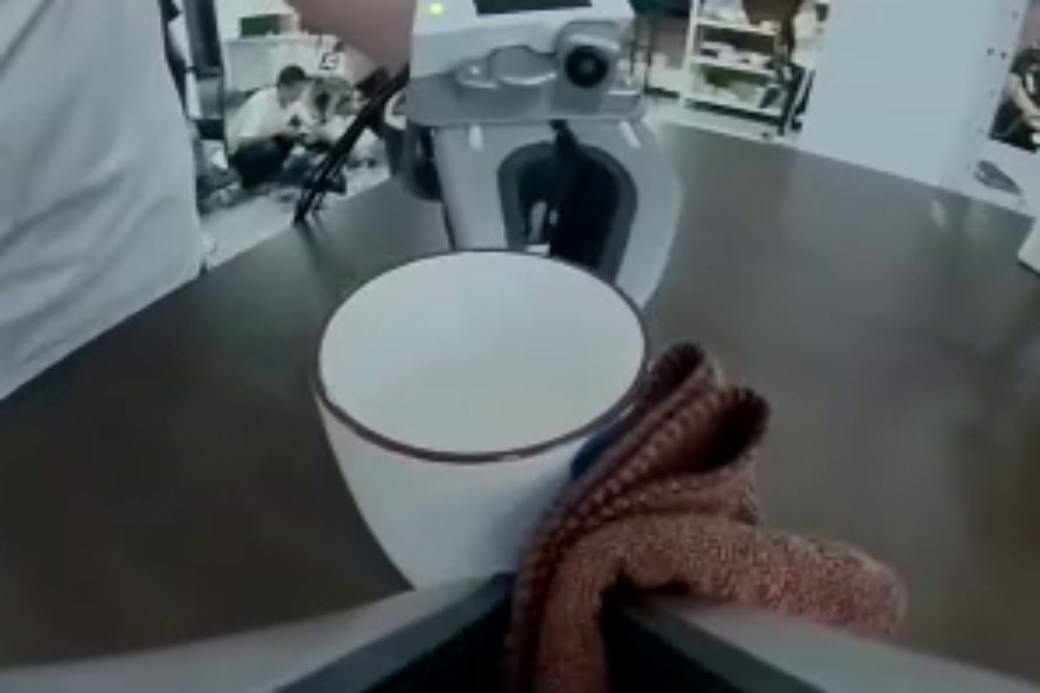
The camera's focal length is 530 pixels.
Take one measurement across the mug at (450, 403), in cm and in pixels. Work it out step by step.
Real size: about 7.9 cm
Edge pixels: (365, 518), (557, 259)
Size in pixels = sqrt((557 - 365)^2 + (518 - 259)^2) = 322 px
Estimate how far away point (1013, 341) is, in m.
0.30
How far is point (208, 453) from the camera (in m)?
0.19
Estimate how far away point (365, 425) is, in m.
0.10
